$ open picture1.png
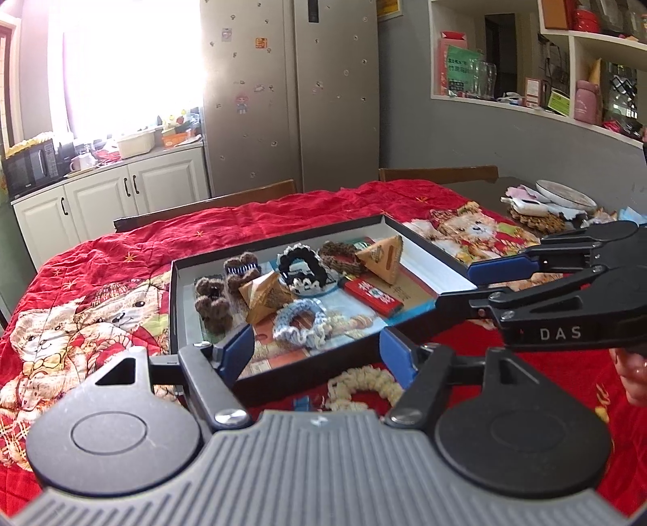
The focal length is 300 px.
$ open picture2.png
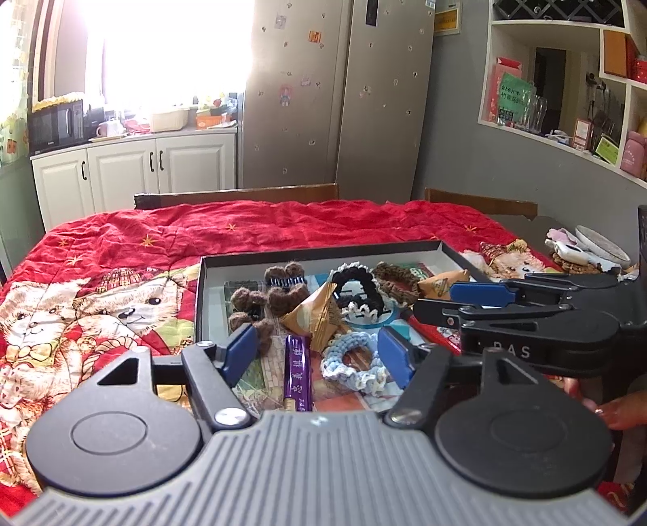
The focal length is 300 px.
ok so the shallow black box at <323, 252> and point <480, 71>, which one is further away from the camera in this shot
point <480, 71>

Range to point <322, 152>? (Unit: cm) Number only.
135.0

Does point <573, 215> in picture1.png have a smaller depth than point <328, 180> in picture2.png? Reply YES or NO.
YES

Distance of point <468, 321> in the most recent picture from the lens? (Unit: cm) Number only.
15.8

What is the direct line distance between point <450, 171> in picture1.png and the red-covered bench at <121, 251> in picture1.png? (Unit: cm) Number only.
94.2

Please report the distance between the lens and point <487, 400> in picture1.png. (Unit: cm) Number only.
6.0

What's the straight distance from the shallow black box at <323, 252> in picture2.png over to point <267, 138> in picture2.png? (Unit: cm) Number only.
106.1

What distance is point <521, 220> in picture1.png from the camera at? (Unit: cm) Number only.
55.6

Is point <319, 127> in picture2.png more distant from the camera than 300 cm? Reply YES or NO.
NO

